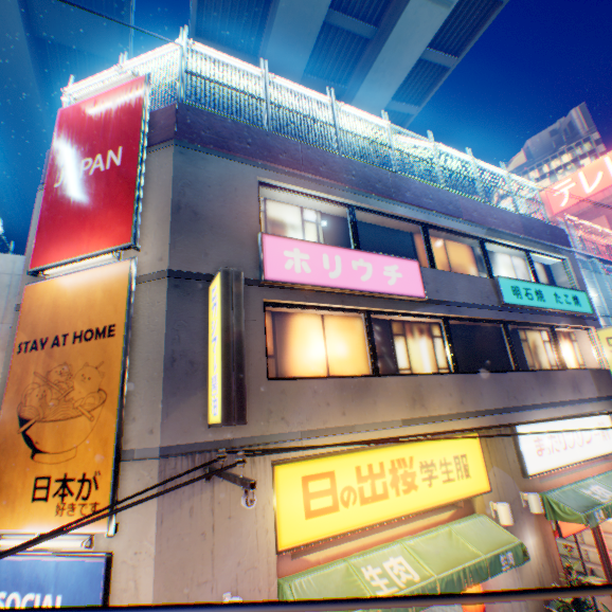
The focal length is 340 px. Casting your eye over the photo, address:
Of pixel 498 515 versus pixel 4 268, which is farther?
pixel 4 268

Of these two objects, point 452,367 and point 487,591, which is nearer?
point 487,591

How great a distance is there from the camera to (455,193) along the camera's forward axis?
11789 millimetres

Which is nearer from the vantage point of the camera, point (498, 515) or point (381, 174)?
point (498, 515)

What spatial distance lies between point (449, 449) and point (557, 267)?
10951 mm

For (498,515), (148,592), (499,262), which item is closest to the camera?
(148,592)

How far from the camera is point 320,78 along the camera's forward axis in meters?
19.7

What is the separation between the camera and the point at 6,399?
20.5 feet

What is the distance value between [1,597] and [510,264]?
15911 mm

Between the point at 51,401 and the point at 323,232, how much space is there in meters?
6.83

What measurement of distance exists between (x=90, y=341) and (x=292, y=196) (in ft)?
18.1

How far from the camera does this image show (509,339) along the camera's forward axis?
10579 millimetres

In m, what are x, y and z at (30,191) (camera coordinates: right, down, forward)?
(-21.19, -8.85, 26.12)

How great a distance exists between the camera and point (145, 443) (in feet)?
17.6

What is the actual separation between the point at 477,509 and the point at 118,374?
8.44m

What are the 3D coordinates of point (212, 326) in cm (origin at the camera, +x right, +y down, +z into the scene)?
(-165, 36, 598)

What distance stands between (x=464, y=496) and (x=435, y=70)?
22.5 m

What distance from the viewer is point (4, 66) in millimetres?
17253

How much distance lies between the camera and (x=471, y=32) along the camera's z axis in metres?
18.1

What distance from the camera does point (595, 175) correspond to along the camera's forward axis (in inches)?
1622

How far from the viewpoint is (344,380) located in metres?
7.18

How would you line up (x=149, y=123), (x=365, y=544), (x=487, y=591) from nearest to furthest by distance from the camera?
1. (x=487, y=591)
2. (x=365, y=544)
3. (x=149, y=123)

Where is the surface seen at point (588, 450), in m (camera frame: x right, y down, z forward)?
(8.88, 4.54, 10.64)
